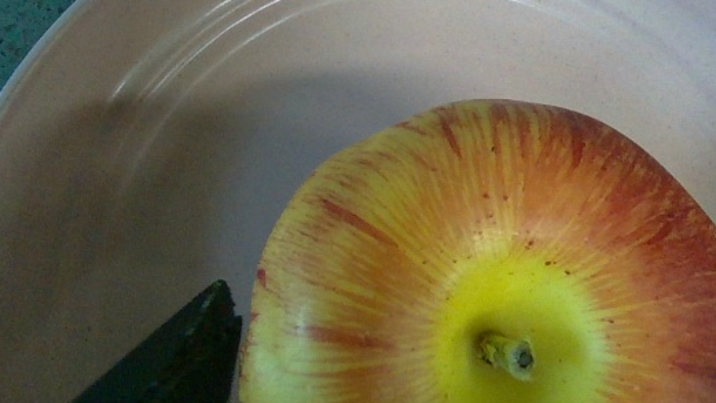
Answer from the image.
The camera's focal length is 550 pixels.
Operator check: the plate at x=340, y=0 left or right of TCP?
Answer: Left, judging by the image.
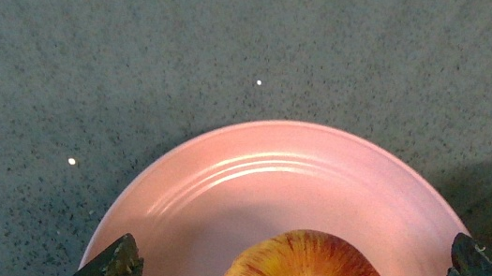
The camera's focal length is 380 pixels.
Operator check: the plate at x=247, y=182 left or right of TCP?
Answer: Left, judging by the image.
